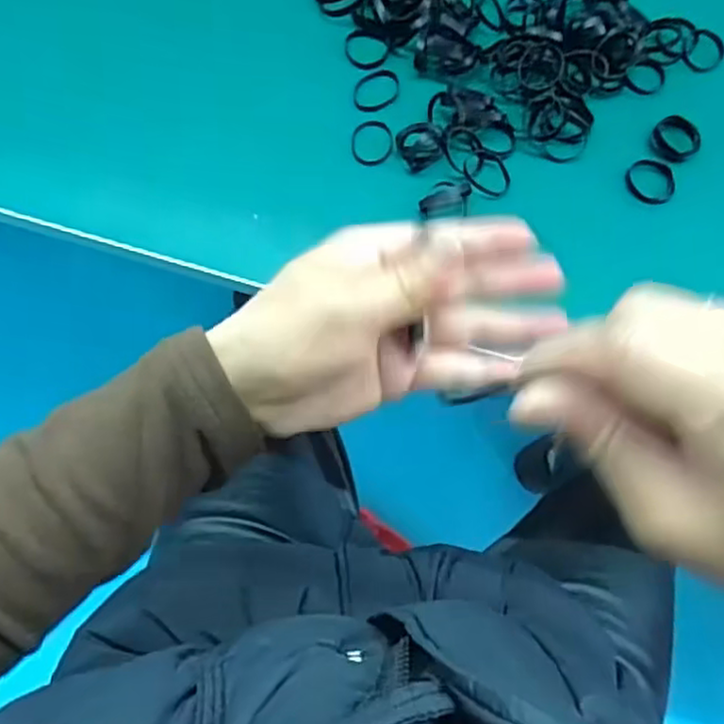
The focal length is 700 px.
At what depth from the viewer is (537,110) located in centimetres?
40.1

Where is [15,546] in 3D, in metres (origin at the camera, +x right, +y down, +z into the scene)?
(-0.127, 0.068, 0.257)

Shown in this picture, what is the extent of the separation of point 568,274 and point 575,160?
6.6 centimetres

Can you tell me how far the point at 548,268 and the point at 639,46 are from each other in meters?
0.175

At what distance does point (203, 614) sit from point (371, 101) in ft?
1.004

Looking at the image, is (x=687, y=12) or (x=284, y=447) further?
(x=284, y=447)

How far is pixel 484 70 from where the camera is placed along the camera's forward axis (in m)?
0.405

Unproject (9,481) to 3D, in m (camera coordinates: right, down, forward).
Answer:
(-0.134, 0.045, 0.266)

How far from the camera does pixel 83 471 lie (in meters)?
0.262

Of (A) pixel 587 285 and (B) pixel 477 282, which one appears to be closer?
(B) pixel 477 282

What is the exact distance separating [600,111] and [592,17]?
0.171 feet

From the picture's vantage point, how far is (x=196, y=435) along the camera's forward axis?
0.891 feet

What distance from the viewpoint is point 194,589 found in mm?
400

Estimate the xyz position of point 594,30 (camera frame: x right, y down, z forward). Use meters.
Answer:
(0.133, -0.190, 0.400)

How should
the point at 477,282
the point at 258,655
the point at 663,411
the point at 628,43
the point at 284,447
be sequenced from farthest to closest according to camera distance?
the point at 284,447 → the point at 628,43 → the point at 477,282 → the point at 258,655 → the point at 663,411

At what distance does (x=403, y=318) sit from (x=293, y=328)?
1.70 inches

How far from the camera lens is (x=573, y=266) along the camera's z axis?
40.7 cm

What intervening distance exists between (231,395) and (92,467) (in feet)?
0.189

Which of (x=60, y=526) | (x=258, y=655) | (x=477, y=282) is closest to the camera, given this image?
(x=258, y=655)

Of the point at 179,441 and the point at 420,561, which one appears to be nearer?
the point at 179,441

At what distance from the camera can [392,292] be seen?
0.267m

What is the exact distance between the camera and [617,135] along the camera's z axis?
1.343 feet

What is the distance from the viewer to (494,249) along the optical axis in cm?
30.0
